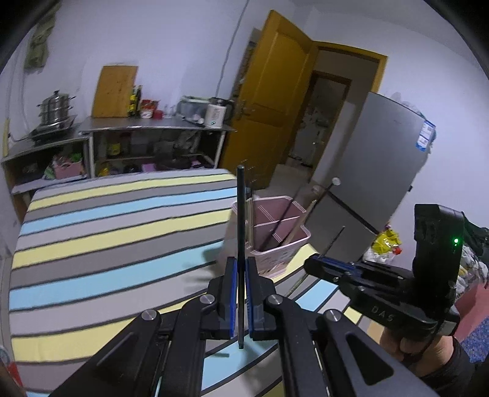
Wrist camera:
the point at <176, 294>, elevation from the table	0.0 cm
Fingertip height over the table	20.9 cm
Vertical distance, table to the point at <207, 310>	22.9 cm
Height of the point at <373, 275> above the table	20.4 cm
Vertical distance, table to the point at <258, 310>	23.5 cm
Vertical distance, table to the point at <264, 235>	9.8 cm
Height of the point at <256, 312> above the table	23.5 cm
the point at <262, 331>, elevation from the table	23.7 cm
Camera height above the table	30.9 cm
